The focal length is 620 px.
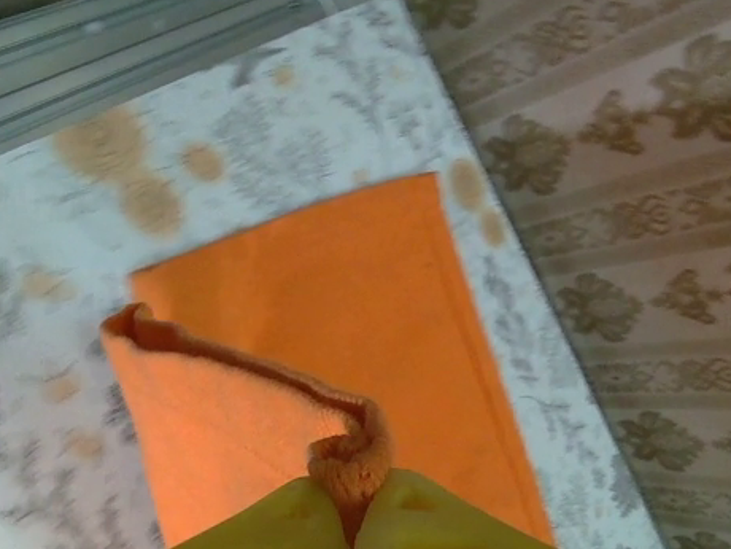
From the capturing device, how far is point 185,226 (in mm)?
320

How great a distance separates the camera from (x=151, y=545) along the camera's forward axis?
0.285 m

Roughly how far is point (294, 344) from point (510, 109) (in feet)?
0.824

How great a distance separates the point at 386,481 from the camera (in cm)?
8.8

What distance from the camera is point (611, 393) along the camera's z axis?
1.827 feet

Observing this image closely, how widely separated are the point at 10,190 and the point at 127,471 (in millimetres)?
139

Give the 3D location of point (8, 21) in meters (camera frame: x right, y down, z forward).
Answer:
(-0.185, -0.131, 0.312)

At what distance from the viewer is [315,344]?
358mm

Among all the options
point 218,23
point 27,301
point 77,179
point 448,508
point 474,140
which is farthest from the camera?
point 474,140

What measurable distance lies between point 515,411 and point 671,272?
0.501 ft

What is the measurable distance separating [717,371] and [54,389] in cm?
46.0

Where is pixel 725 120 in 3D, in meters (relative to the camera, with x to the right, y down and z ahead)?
(0.220, -0.094, 0.385)

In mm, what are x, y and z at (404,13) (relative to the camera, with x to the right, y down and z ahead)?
(28, -188, 450)

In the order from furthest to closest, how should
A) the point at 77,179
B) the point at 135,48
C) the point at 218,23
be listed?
1. the point at 218,23
2. the point at 135,48
3. the point at 77,179

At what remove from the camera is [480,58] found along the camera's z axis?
1.515 feet

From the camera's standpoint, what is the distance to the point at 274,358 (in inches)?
13.41

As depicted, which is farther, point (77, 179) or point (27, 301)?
point (77, 179)

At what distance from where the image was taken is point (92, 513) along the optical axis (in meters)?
0.271

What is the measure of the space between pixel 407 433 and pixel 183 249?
18.2 cm

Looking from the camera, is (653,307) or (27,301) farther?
(653,307)

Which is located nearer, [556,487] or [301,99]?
[301,99]

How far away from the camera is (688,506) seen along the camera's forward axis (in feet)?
1.874

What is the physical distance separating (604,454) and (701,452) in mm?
81
